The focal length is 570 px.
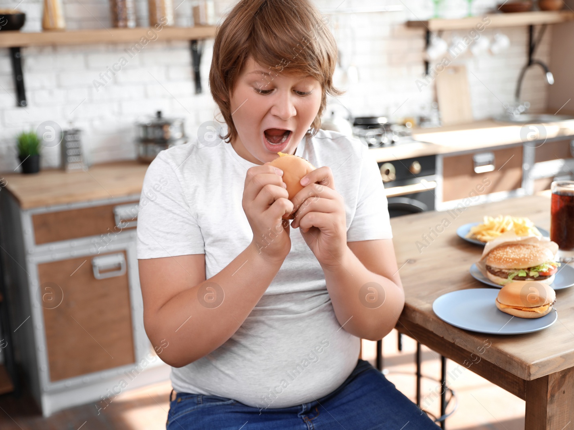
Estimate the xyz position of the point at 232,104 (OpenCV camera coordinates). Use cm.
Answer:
(-11, -22, 117)

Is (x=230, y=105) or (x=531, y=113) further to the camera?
(x=531, y=113)

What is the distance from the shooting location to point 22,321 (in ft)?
8.58

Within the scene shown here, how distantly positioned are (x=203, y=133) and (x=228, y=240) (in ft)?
6.15

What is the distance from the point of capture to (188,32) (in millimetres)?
2756

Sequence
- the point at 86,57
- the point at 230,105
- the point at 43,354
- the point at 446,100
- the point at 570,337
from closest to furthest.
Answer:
the point at 570,337 → the point at 230,105 → the point at 43,354 → the point at 86,57 → the point at 446,100

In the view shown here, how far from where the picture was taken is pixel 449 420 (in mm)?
2239

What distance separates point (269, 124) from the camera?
1.11 meters

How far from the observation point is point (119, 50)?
2.82m

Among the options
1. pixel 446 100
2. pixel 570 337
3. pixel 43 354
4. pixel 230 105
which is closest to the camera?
pixel 570 337

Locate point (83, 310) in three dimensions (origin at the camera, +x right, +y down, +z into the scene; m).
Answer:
(-0.84, 0.39, 2.36)

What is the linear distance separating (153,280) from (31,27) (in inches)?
80.0

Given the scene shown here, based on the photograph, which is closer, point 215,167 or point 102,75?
point 215,167

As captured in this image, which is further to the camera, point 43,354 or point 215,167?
point 43,354

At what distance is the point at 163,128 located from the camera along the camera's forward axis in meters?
2.71

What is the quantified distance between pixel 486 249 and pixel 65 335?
177 cm

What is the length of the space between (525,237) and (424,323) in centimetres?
32

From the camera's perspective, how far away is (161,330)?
1087 millimetres

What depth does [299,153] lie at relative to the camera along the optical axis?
1.30 meters

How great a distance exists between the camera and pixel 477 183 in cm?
322

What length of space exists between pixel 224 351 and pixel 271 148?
0.43 metres

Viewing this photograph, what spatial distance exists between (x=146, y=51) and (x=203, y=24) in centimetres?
32

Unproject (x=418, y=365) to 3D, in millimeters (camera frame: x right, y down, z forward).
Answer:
(451, 515, 1962)
